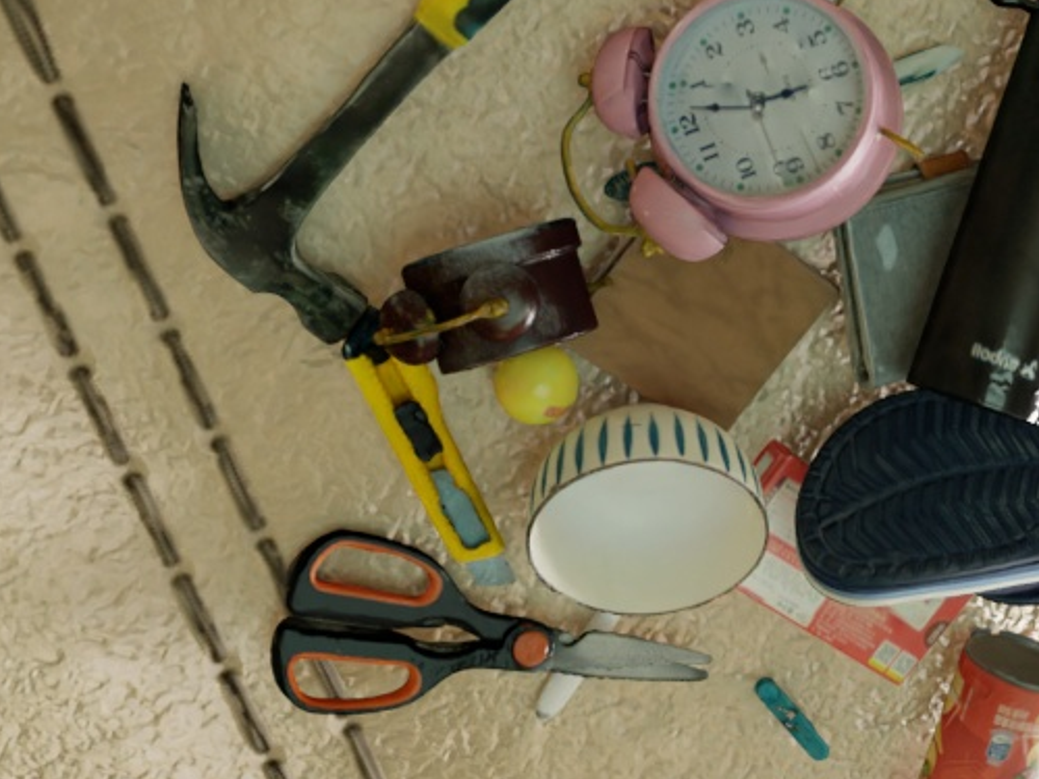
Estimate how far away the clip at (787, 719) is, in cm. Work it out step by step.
Edge pixels: (759, 678), (825, 760)
Actual size ~ 5.8 cm
Size in pixels = sqrt((825 - 759)**2 + (760 - 678)**2) = 105 px
Focal length ~ 1910 px
Depth = focal length * actual size / size in pixels = 1910 * 5.8 / 105 = 105.5 cm
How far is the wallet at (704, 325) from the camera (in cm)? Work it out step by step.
Edge pixels: (770, 244), (644, 400)
Actual size ~ 9.8 cm
Size in pixels = sqrt((770 - 644)**2 + (400 - 244)**2) = 201 px
Depth = focal length * actual size / size in pixels = 1910 * 9.8 / 201 = 93.1 cm
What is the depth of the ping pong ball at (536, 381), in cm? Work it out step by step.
Edge pixels: (492, 385), (580, 385)
Actual size ~ 4.2 cm
Size in pixels = 580 - 492 = 88 px
Depth = focal length * actual size / size in pixels = 1910 * 4.2 / 88 = 91.2 cm
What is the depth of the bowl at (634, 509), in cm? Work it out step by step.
Edge pixels: (528, 522), (768, 521)
Actual size ~ 11.7 cm
Size in pixels = sqrt((768 - 528)**2 + (522 - 521)**2) = 240 px
Depth = focal length * actual size / size in pixels = 1910 * 11.7 / 240 = 93.1 cm
